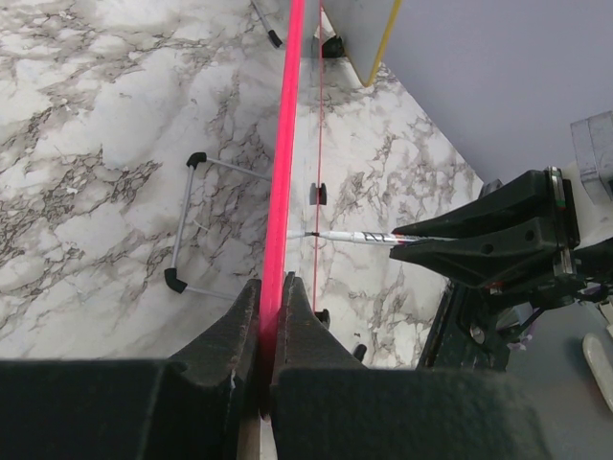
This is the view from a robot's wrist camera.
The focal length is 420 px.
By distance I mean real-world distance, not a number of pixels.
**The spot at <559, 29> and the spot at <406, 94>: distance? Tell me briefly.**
My estimate is 10.2in.

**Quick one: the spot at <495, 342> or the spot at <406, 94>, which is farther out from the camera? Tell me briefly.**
I'd go with the spot at <406, 94>.

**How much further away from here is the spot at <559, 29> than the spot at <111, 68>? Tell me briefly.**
By about 10.2in.

